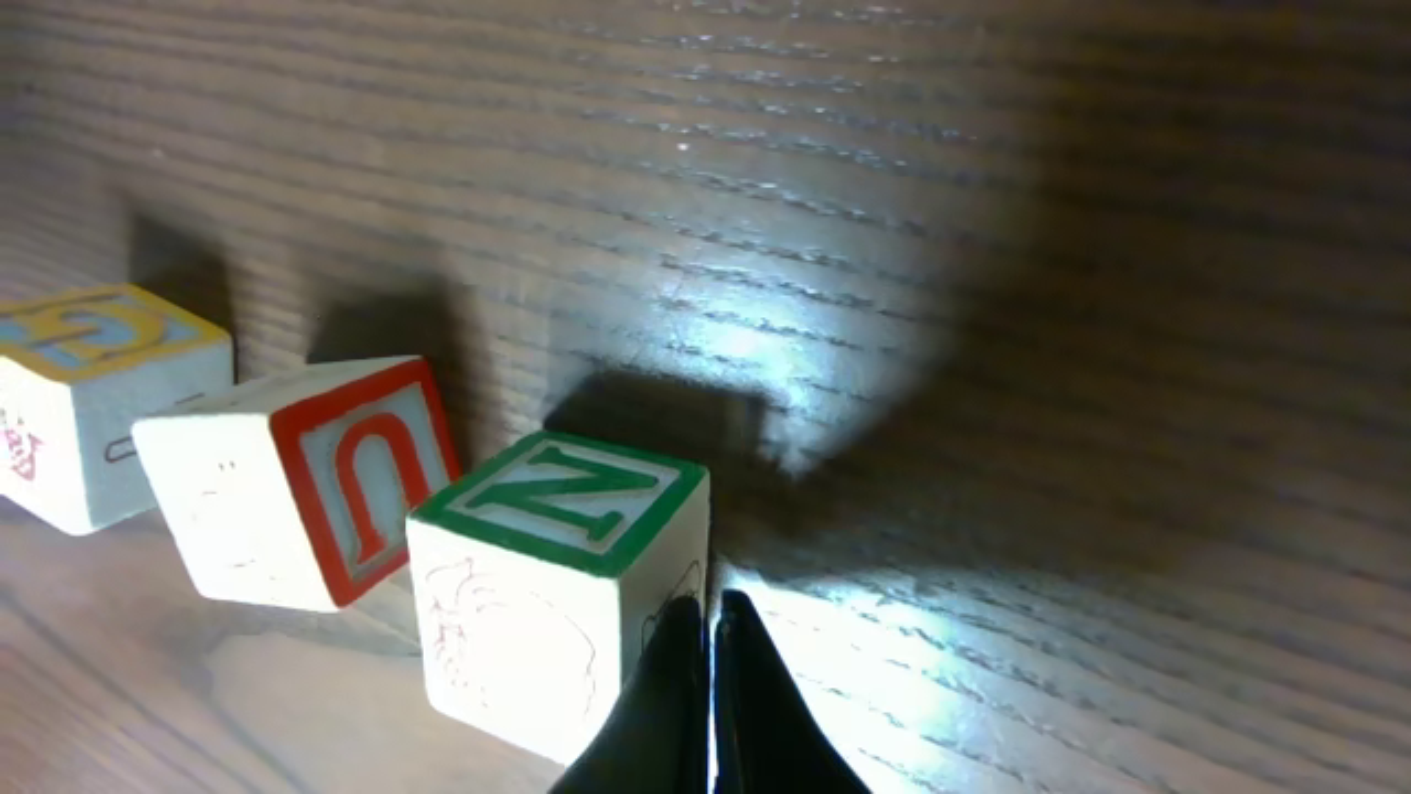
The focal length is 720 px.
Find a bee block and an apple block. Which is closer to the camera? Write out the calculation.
Bee block: at (556, 541), depth ≈ 8.4 cm
Apple block: at (111, 353), depth ≈ 11.7 cm
Compare the depths: 8.4 < 11.7
Closer to the camera: bee block
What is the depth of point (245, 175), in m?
0.115
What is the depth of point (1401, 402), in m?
0.068
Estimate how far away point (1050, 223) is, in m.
0.074
